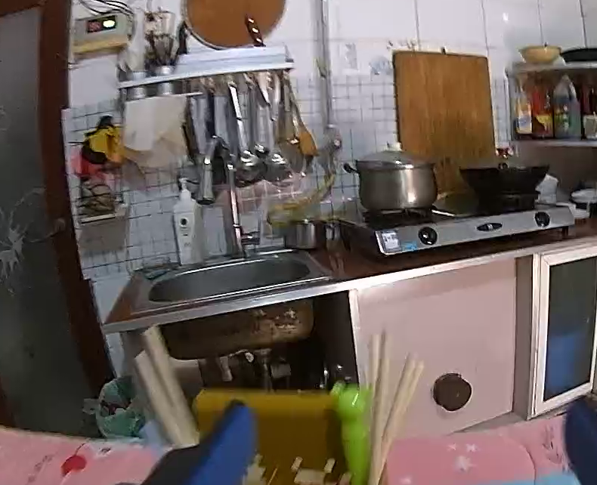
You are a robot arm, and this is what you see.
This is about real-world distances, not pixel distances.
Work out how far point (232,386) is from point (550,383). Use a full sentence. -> The real-world distance between point (232,386) and point (550,383) is approximately 1.13 m.
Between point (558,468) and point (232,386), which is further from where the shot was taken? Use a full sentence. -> Seen from the camera, of point (232,386) and point (558,468) the further one is point (232,386).
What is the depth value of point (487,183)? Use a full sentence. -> From the lens, point (487,183) is about 1.43 m away.
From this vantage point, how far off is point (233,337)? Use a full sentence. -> Seen from the camera, point (233,337) lies at a depth of 1.19 m.
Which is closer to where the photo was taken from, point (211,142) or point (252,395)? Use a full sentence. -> Of the two, point (211,142) and point (252,395), the one nearest the camera is point (252,395).
